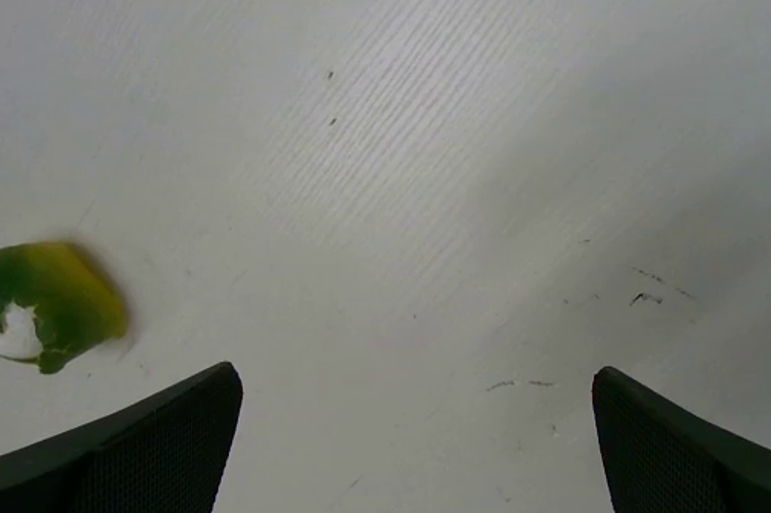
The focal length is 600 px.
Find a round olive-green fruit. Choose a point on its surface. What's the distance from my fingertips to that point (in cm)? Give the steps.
Where the fingertips would meet: pixel (414, 376), depth ≈ 14.9 cm
Round olive-green fruit: pixel (35, 306), depth ≈ 32.1 cm
Ahead = object depth - fingertip depth = 32.1 - 14.9 = 17.2 cm
Right of the fingertips ≈ -21.3 cm
Down from the fingertips ≈ -1.9 cm
Distance = √(ahead² + right² + down²) = √(17.2² + (-21.3)² + (-1.9)²) = 27.4 cm
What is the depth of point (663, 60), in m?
0.26
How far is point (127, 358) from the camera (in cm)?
37.7
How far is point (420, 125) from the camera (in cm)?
28.9
